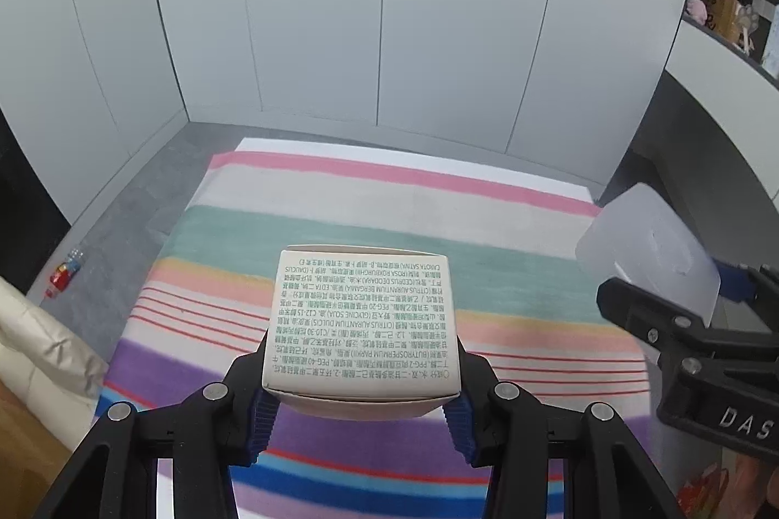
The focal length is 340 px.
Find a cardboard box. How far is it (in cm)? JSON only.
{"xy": [361, 342], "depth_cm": 8.3}
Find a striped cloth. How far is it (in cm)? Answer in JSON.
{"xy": [343, 486], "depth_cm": 21.5}
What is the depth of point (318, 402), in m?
0.077
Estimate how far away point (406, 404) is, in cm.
7.6
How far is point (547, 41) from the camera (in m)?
0.740
